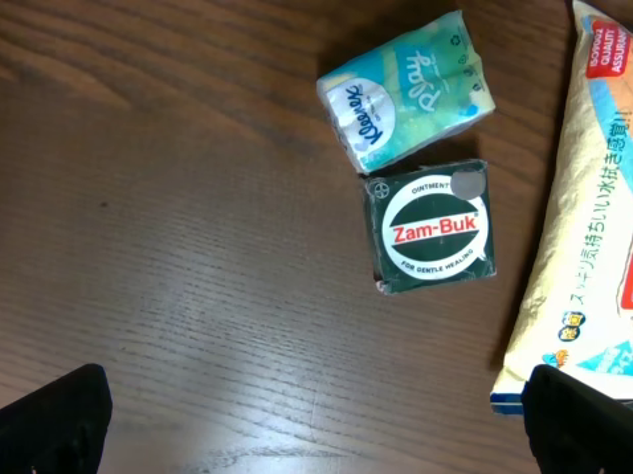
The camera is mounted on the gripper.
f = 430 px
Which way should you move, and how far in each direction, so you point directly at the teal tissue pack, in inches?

Right 1.7 in, up 1.7 in

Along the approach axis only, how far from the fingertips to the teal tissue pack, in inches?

5.6 in

